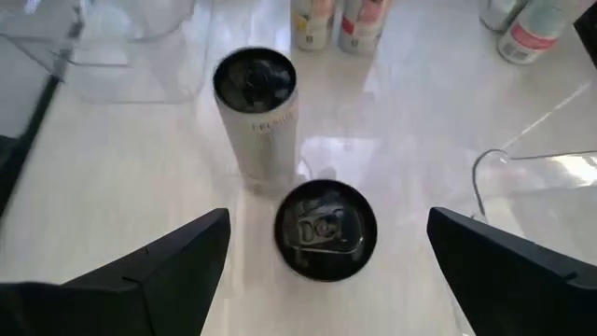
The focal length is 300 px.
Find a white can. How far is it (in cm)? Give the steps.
Location: (308, 21)
Edges: (293, 25), (332, 25)
Size in the image = 332 − 293 = 39 px
Real size ≈ 5.0 cm
Depth = focal length × real size ÷ size in the image = 300 × 5.0 ÷ 39 = 38.5 cm
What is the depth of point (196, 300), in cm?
8.1
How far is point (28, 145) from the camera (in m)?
0.338
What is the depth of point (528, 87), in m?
0.410
